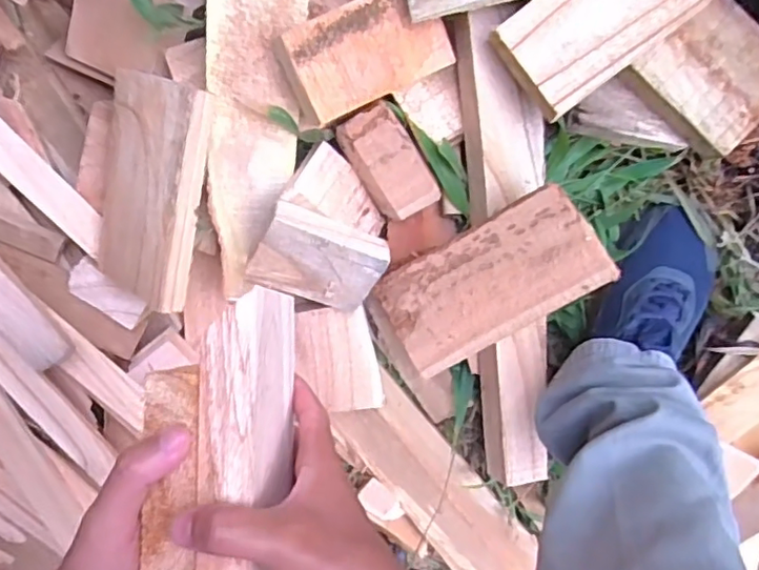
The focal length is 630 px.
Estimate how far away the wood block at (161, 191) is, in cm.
61.4
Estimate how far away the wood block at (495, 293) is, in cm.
60.1
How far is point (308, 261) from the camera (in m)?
0.632
